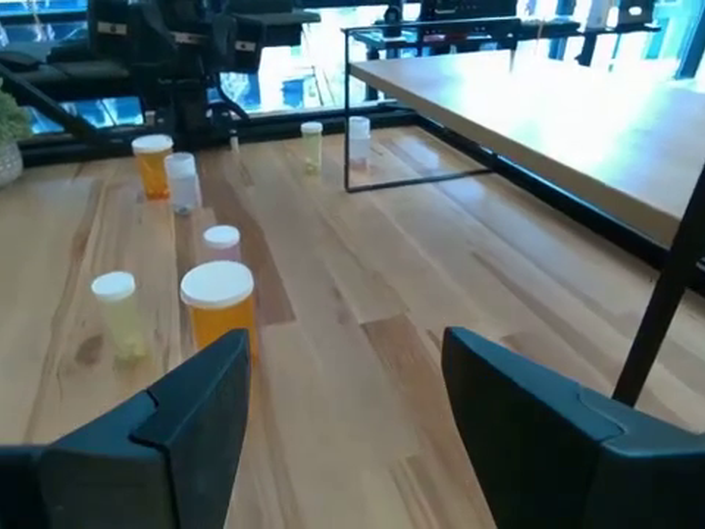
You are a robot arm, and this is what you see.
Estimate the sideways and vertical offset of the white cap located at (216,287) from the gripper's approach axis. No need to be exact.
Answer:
left 7 cm, down 6 cm
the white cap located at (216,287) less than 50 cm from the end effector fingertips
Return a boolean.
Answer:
true
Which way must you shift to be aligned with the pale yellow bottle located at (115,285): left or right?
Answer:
left
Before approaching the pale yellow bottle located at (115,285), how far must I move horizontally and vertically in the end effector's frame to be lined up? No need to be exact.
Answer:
left 13 cm, down 6 cm
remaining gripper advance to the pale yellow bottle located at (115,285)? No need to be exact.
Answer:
18 cm
